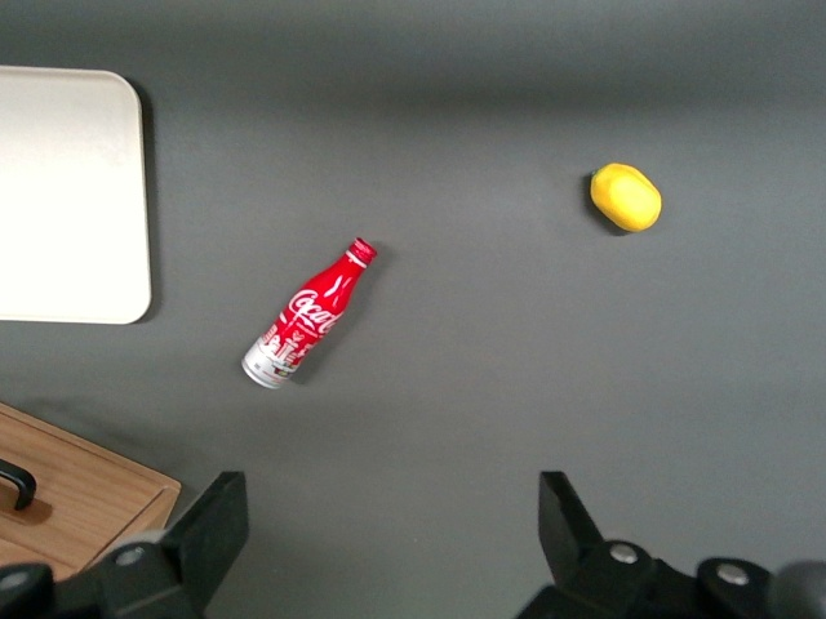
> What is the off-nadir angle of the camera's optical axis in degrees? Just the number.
10
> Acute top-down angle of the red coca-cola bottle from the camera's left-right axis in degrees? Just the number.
50
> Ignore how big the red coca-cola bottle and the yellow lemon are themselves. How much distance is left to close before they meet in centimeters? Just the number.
23.6
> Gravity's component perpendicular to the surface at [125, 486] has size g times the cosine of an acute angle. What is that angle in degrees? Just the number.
88
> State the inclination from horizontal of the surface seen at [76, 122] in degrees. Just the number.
0
